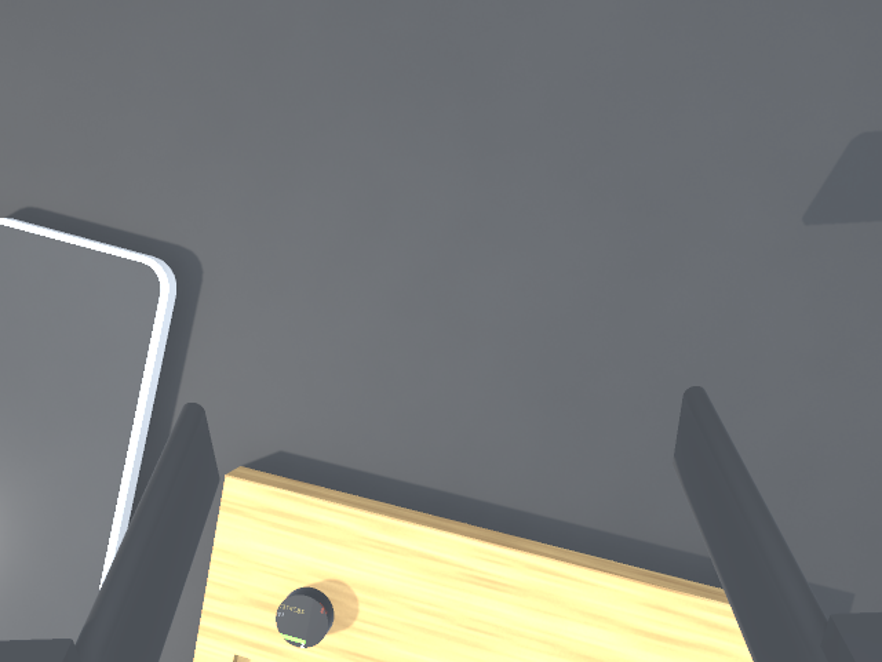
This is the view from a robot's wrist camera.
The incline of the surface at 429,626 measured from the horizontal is 0°.
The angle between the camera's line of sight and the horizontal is 79°.
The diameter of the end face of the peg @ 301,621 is 1.7 centimeters.
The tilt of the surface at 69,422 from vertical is 90°.
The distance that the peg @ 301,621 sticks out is 0.6 centimeters.
